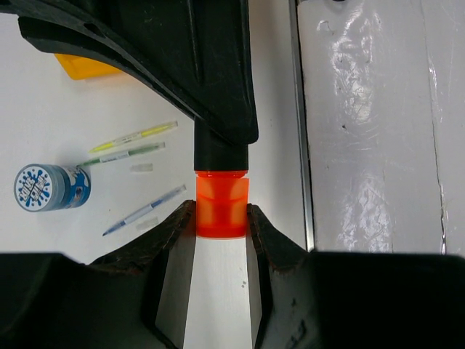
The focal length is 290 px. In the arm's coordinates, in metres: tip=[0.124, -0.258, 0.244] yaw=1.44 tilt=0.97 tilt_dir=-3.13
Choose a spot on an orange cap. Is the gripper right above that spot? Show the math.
Orange cap: pixel (221, 207)
Spot straight below the gripper: (220, 208)
Offset right in the picture ≈ 0.003 m
Offset up in the picture ≈ 0.001 m
Picture right, in the arm's axes = (cos(yaw), sin(yaw)) = (cos(1.44), sin(1.44)) = (0.130, 0.991)
Picture up, in the arm's axes = (-sin(yaw), cos(yaw)) = (-0.991, 0.130)
Move = offset right * picture right + offset up * picture up = 0.003 * (0.130, 0.991) + 0.001 * (-0.991, 0.130) = (-0.001, 0.003) m
Goal = tip + move = (0.124, -0.258) + (-0.001, 0.003) = (0.123, -0.255) m
Distance to move = sqrt((-0.001)^2 + 0.003^2) = 0.003 m
Lined up (within 0.02 m)? 0.003 < 0.02, so yes
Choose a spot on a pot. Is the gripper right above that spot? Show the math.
Pot: pixel (51, 186)
Spot straight below the gripper: (220, 208)
Offset right in the picture ≈ -0.267 m
Offset up in the picture ≈ 0.019 m
Picture right, in the arm's axes = (cos(yaw), sin(yaw)) = (cos(1.44), sin(1.44)) = (0.130, 0.991)
Picture up, in the arm's axes = (-sin(yaw), cos(yaw)) = (-0.991, 0.130)
Move = offset right * picture right + offset up * picture up = -0.267 * (0.130, 0.991) + 0.019 * (-0.991, 0.130) = (-0.054, -0.262) m
Goal = tip + move = (0.124, -0.258) + (-0.054, -0.262) = (0.070, -0.520) m
Distance to move = sqrt((-0.054)^2 + (-0.262)^2) = 0.268 m
Lined up (within 0.02 m)? 0.268 >= 0.02, so no
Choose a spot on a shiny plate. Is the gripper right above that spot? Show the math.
Shiny plate: pixel (370, 123)
Spot straight below the gripper: (220, 208)
Offset right in the picture ≈ 0.131 m
Offset up in the picture ≈ 0.099 m
Picture right, in the arm's axes = (cos(yaw), sin(yaw)) = (cos(1.44), sin(1.44)) = (0.130, 0.991)
Picture up, in the arm's axes = (-sin(yaw), cos(yaw)) = (-0.991, 0.130)
Move = offset right * picture right + offset up * picture up = 0.131 * (0.130, 0.991) + 0.099 * (-0.991, 0.130) = (-0.081, 0.143) m
Goal = tip + move = (0.124, -0.258) + (-0.081, 0.143) = (0.043, -0.115) m
Distance to move = sqrt((-0.081)^2 + 0.143^2) = 0.164 m
Lined up (within 0.02 m)? 0.164 >= 0.02, so no
